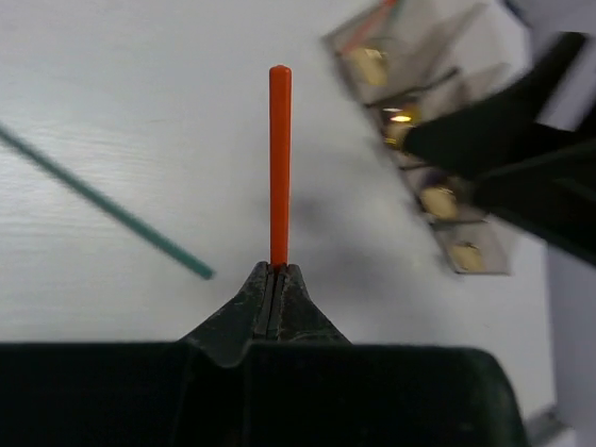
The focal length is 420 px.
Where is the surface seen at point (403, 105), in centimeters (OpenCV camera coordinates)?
(10.1, -11.2, 39.8)

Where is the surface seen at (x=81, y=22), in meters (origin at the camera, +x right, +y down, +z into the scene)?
(-0.130, -0.121, 0.248)

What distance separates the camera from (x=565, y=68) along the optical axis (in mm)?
239

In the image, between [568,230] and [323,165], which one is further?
[323,165]

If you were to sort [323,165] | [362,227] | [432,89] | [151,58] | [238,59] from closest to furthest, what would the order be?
[151,58] < [238,59] < [323,165] < [362,227] < [432,89]

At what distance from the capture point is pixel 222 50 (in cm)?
31.6

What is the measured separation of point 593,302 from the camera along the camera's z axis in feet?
2.308

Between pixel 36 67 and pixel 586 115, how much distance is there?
12.29 inches

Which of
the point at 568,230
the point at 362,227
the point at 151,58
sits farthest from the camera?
the point at 362,227

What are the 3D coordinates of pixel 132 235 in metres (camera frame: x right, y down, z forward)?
(-0.103, 0.008, 0.258)

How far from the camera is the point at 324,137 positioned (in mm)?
381

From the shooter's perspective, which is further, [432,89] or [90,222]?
[432,89]

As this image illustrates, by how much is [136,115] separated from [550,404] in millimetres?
763

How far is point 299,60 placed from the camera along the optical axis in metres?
0.370

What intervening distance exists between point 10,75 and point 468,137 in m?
0.260

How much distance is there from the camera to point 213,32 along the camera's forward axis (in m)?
0.311

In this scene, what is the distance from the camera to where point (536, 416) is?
2.118 ft

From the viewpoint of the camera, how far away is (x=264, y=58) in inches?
13.50

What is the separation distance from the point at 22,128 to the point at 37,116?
0.010 meters

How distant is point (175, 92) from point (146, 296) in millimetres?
139

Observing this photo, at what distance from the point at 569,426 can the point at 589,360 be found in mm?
123

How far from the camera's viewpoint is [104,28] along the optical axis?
10.13 inches

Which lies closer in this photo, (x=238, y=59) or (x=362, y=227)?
(x=238, y=59)
